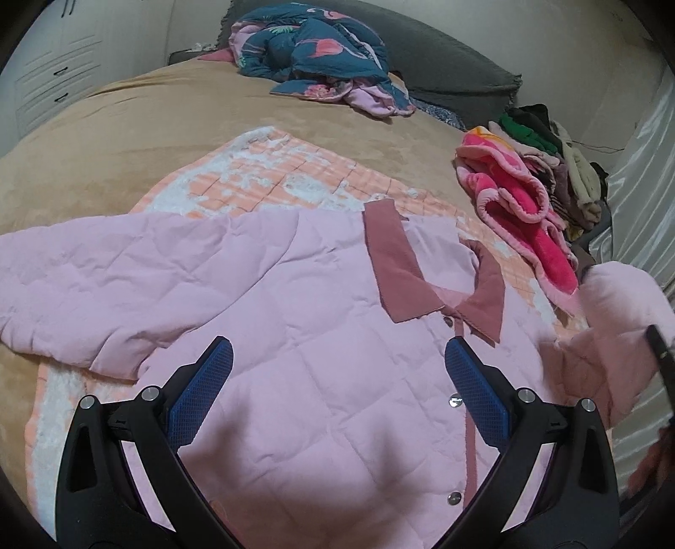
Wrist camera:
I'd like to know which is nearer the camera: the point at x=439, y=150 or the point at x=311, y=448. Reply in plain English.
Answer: The point at x=311, y=448 is in front.
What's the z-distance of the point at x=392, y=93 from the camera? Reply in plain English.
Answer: The point at x=392, y=93 sits about 76.8 cm away.
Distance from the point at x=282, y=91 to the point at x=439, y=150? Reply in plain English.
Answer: 58.9 cm or so.
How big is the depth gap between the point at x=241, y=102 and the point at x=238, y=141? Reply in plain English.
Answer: 19.6 cm more distance.
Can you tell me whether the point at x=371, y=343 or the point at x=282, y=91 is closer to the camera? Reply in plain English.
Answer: The point at x=371, y=343 is closest.
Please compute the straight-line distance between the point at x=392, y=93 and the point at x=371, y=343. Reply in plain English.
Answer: approx 90.2 cm
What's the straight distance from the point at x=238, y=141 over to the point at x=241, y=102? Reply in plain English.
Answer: I get 33.1 cm.
